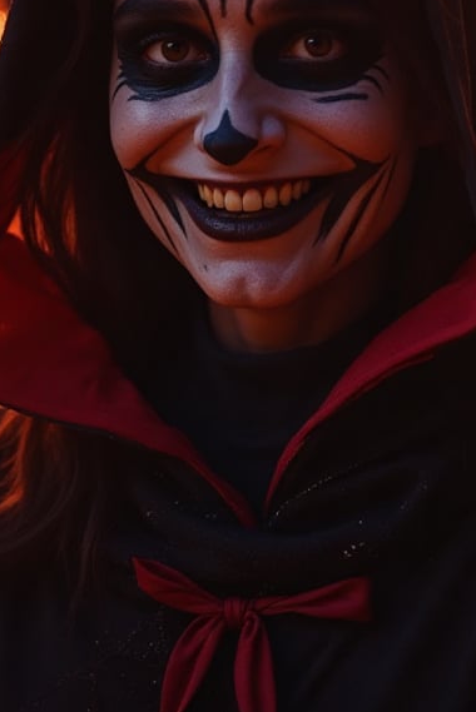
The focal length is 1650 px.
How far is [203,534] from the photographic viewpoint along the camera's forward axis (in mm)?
1732

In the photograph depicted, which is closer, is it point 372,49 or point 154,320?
point 372,49

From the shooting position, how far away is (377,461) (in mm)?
1699

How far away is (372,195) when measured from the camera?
1757 mm

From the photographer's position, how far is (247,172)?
1.72 m

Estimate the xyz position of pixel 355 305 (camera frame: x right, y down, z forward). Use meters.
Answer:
(0.13, -0.06, 1.87)

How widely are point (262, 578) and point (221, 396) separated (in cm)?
25

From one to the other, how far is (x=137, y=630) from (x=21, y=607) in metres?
0.19

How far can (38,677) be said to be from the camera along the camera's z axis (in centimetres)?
188

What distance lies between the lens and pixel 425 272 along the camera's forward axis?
1851mm

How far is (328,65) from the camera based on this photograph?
172 cm

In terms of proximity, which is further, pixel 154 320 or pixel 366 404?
pixel 154 320

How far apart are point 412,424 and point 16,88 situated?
0.60 m

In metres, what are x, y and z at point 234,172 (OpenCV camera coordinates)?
(0.00, -0.19, 1.72)

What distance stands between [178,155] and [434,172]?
0.96ft

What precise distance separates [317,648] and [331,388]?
29 centimetres

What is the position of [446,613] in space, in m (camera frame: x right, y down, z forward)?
(0.21, 0.25, 1.65)

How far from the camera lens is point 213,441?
1858mm

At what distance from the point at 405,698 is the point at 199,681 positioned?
0.71ft

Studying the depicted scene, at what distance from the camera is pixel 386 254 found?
1888 mm
